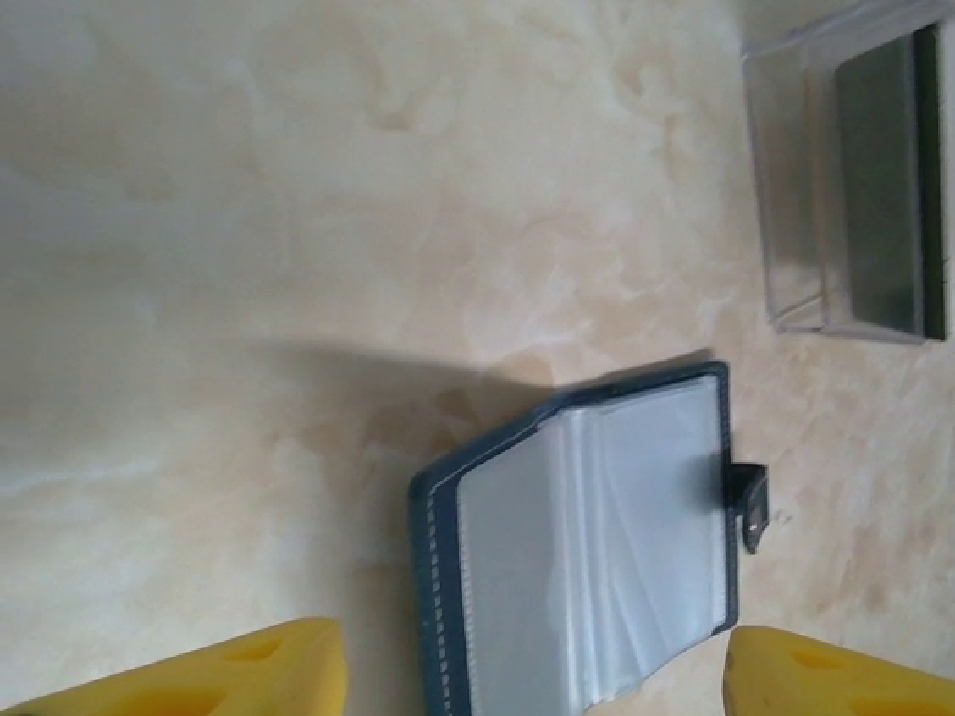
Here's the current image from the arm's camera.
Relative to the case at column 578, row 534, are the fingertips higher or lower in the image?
lower
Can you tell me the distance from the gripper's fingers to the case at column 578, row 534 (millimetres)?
103
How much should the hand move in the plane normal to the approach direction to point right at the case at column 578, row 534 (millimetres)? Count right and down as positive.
[12, 46]
